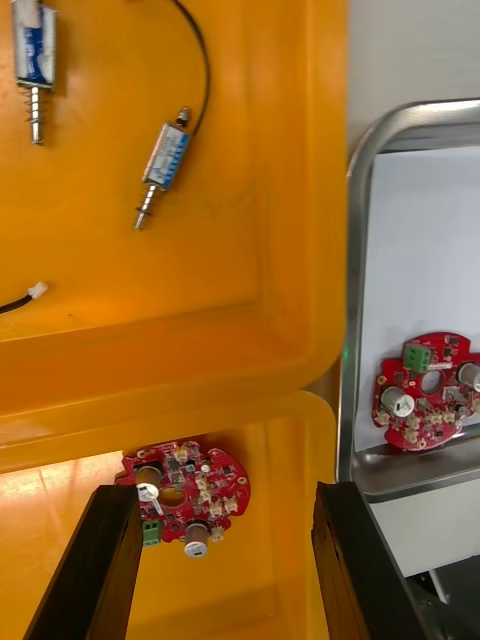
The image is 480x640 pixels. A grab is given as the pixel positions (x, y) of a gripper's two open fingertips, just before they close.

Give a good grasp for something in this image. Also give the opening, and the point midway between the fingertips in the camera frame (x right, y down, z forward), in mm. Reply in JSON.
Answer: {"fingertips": [[122, 163], [189, 194]], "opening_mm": 35, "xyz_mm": [-37, -65, 196]}

